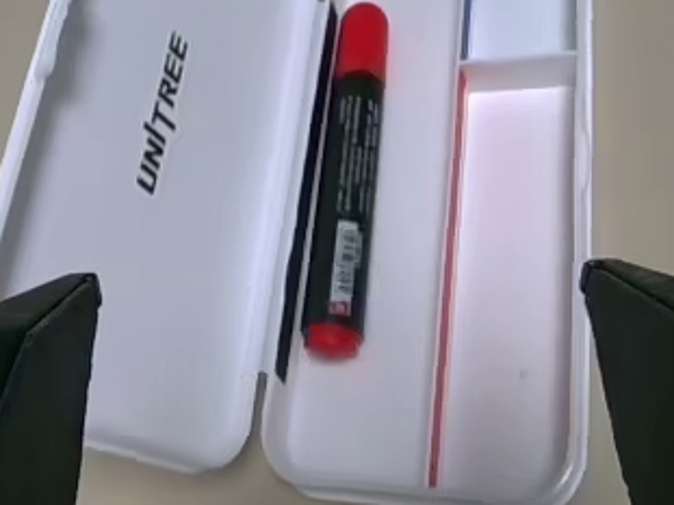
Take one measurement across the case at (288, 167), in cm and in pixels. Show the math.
Actual size ~ 16.0 cm
Edges: (23, 96), (588, 249)
Size in pixels = sqrt((588 - 23)**2 + (249 - 96)**2) = 585 px
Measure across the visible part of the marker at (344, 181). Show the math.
Actual size ~ 1.7 cm
Edges: (319, 179), (373, 184)
Size in pixels = sqrt((373 - 319)**2 + (184 - 179)**2) = 54 px
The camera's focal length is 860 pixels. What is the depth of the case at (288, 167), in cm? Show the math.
Distance = focal length * actual size / size in pixels = 860 * 16.0 / 585 = 23.5 cm
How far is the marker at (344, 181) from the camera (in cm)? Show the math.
Distance = focal length * actual size / size in pixels = 860 * 1.7 / 54 = 27.1 cm
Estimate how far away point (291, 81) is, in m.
0.285
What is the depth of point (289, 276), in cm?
25.9
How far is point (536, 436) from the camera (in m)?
0.229
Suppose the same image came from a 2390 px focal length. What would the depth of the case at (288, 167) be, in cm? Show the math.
Distance = focal length * actual size / size in pixels = 2390 * 16.0 / 585 = 65.4 cm
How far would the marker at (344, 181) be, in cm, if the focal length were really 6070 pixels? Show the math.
Distance = focal length * actual size / size in pixels = 6070 * 1.7 / 54 = 191.1 cm
